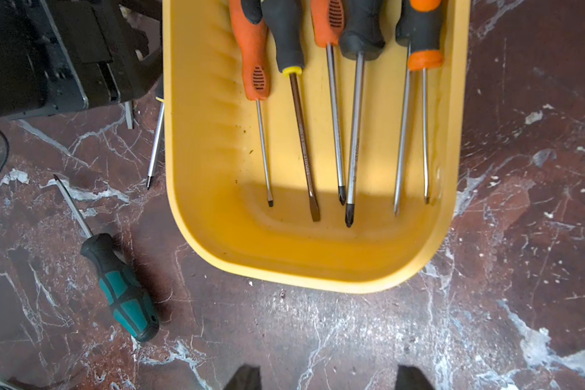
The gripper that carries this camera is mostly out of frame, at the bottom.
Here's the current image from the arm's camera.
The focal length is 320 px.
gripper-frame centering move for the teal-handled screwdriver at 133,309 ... 16.5 centimetres left, 11.4 centimetres down
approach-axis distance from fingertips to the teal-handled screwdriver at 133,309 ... 13.9 centimetres
